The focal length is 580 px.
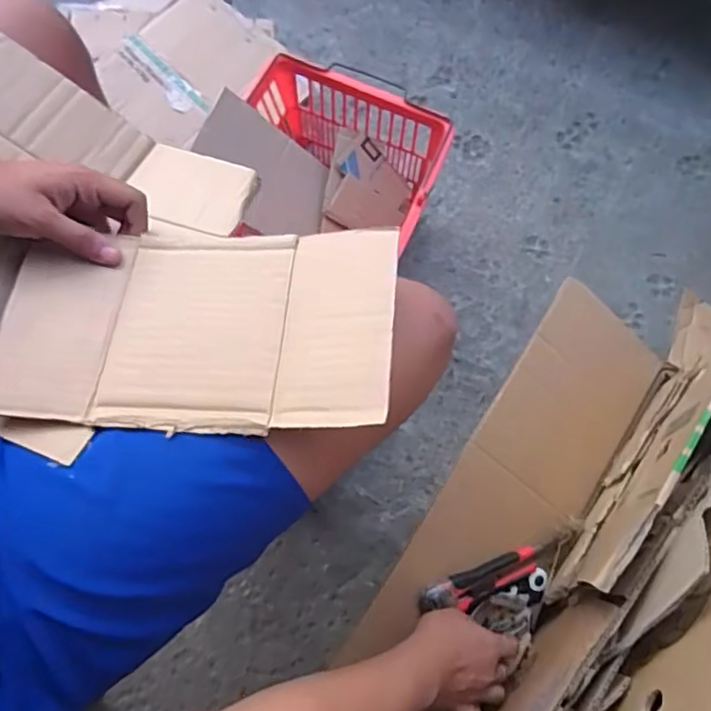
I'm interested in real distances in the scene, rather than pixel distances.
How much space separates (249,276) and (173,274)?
0.061 metres

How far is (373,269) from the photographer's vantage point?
0.414m

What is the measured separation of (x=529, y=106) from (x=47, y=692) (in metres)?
1.085

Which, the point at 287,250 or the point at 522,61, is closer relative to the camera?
the point at 287,250

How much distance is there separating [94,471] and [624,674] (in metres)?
0.436

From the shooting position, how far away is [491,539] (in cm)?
64.9

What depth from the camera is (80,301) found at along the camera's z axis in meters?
0.449

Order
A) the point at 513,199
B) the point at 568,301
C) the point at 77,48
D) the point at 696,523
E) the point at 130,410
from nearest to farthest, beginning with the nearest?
the point at 130,410, the point at 696,523, the point at 77,48, the point at 568,301, the point at 513,199

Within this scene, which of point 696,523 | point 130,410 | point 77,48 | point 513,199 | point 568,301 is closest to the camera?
point 130,410

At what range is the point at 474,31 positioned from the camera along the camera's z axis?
1.092 m

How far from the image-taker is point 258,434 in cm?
39.2

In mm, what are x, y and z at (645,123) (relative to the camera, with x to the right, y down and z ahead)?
(532, -425, 1046)

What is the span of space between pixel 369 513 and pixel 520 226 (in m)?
0.552

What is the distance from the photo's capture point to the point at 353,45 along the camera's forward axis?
3.569 feet

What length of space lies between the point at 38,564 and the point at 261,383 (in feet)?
0.581

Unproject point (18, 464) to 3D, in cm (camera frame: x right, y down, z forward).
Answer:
(-22.7, 7.3, 40.3)

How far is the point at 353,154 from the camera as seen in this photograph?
88.6 cm

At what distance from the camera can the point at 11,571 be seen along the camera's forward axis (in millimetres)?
375

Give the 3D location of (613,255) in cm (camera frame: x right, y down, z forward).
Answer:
(44.8, -17.4, 99.7)

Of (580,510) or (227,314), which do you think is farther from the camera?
(580,510)

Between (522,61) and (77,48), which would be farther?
(522,61)

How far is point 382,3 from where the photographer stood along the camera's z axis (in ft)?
3.614

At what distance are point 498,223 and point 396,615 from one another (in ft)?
2.237
